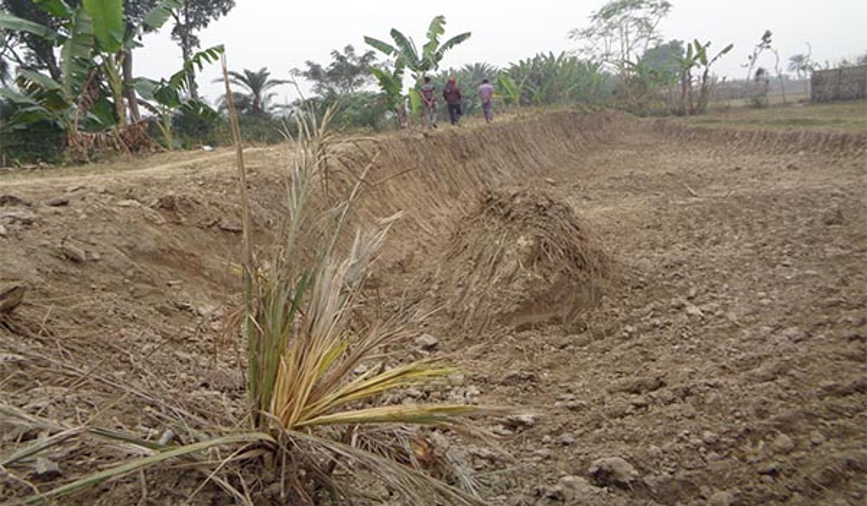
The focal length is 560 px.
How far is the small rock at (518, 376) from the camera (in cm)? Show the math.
Edge pixels: (503, 378), (537, 376)
True size ≈ 22.5 cm
Apparent size = √((537 - 503)² + (378 - 376)²) = 34 px
Depth = focal length × true size / apparent size = 560 × 22.5 / 34 = 370.6 cm
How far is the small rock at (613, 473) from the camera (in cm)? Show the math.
Edge pixels: (587, 470), (639, 474)
True size ≈ 22.7 cm
Apparent size = √((639 - 587)² + (474 - 470)²) = 52 px
Depth = focal length × true size / apparent size = 560 × 22.7 / 52 = 244.5 cm
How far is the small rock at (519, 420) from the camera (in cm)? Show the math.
Edge pixels: (505, 420), (536, 420)
True size ≈ 16.3 cm
Apparent size = 536 - 505 = 31 px
Depth = focal length × true size / apparent size = 560 × 16.3 / 31 = 294.5 cm
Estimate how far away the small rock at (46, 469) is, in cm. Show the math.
Edge pixels: (34, 471), (61, 471)
True size ≈ 7.8 cm
Apparent size = 61 - 34 = 27 px
Depth = focal length × true size / apparent size = 560 × 7.8 / 27 = 161.8 cm
